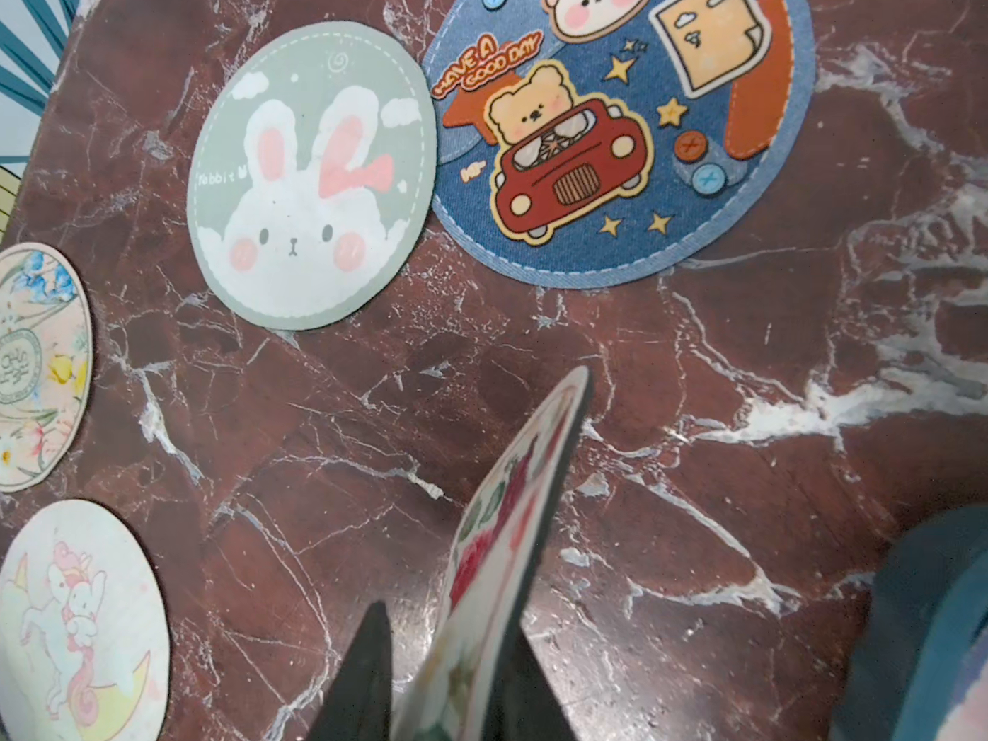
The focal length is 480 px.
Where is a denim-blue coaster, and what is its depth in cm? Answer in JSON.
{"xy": [621, 112], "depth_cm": 22.6}
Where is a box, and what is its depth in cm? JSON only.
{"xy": [915, 581], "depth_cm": 14.1}
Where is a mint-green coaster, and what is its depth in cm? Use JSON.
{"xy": [312, 175], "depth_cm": 28.7}
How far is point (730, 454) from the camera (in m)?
0.201
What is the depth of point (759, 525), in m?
0.195
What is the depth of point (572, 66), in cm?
23.7
